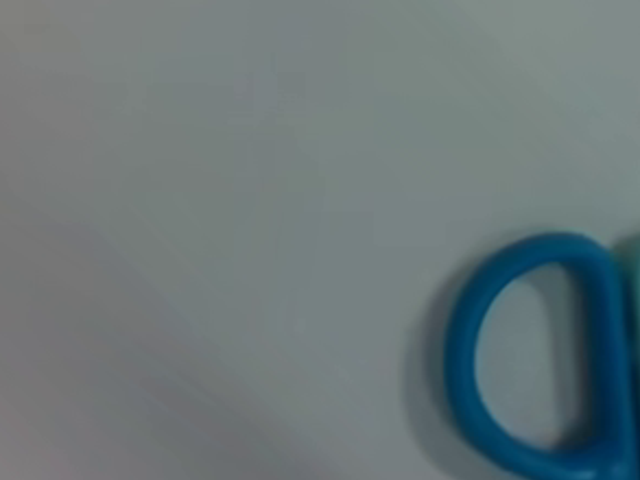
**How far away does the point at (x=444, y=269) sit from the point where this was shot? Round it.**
About 0.19 m

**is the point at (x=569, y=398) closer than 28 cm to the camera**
Yes

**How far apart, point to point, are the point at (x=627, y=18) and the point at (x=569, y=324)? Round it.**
About 0.05 m

